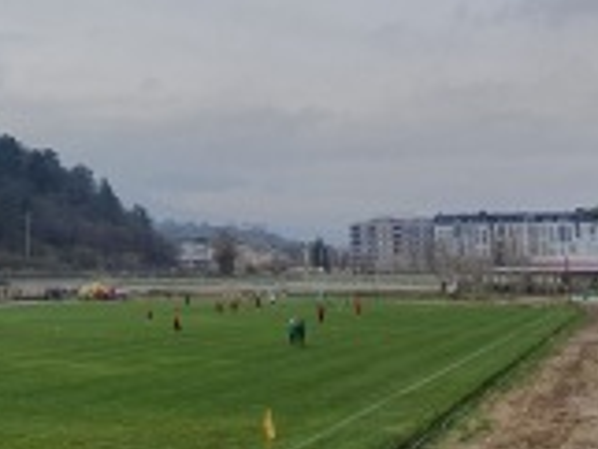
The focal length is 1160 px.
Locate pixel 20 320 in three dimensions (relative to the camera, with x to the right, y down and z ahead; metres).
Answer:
(-17.76, 6.19, 71.95)

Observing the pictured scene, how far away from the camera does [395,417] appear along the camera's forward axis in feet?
99.8

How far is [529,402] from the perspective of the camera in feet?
113

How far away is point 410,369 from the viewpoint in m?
43.1

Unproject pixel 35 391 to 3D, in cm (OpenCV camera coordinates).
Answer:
(-801, 507, 3441)

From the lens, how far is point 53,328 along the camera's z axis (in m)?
64.3

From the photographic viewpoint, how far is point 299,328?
171 ft

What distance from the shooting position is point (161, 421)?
28.8 metres

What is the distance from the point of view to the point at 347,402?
33258 mm

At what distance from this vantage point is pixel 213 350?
163ft

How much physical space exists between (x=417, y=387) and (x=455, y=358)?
11.4 meters

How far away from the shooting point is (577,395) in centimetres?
3628

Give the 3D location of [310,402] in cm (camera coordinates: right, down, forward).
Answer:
(13, 491, 3300)
